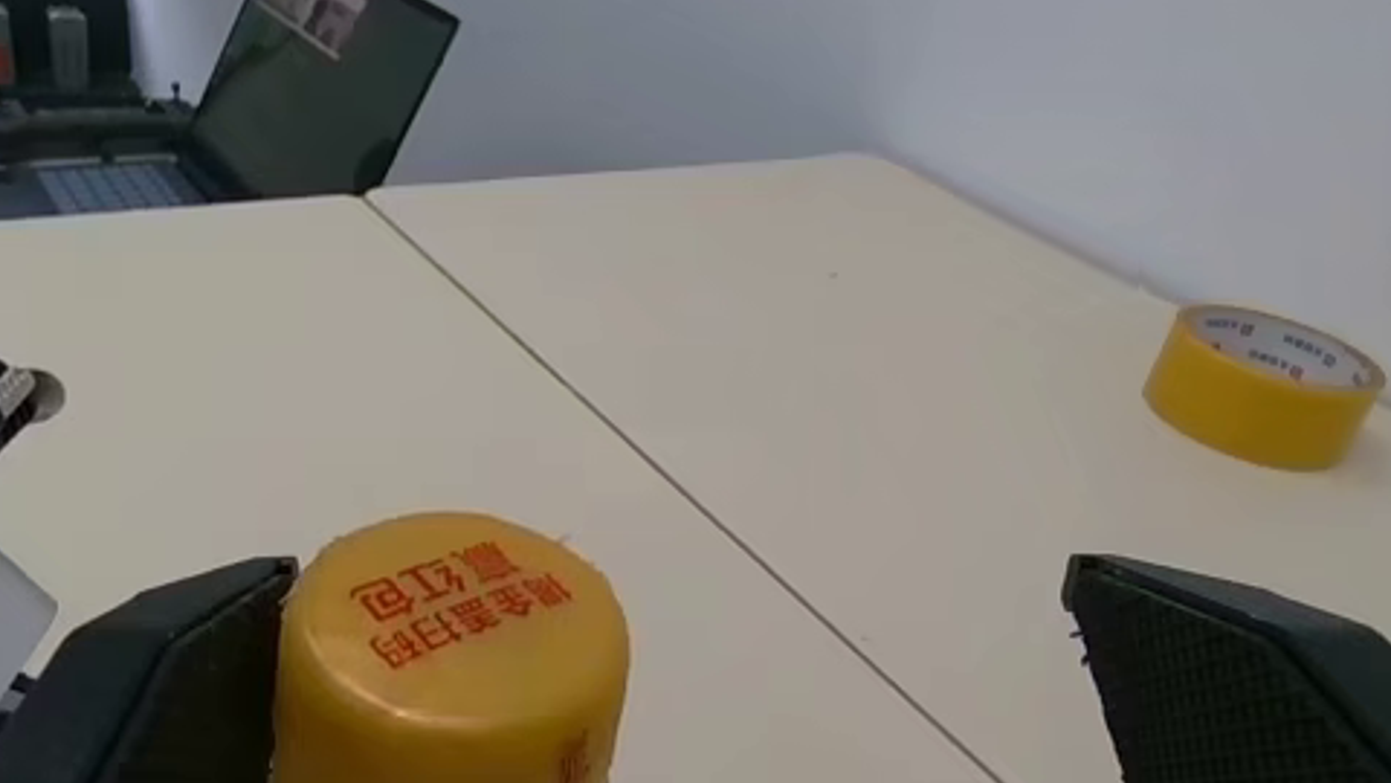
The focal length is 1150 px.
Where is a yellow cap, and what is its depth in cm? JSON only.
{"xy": [450, 688], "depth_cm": 8.2}
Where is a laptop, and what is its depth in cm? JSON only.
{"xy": [328, 65], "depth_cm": 91.5}
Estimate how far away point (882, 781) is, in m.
0.312
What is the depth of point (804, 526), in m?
0.412
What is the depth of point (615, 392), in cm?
47.7
